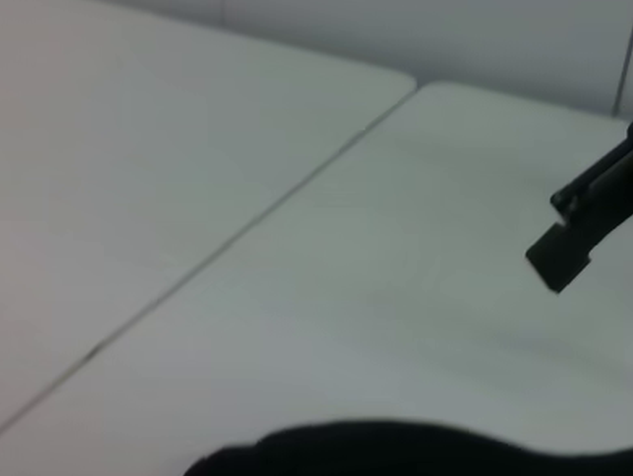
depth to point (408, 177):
0.703 meters.
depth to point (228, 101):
0.804 meters.
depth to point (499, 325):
0.545 meters.
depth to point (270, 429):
0.458 meters.
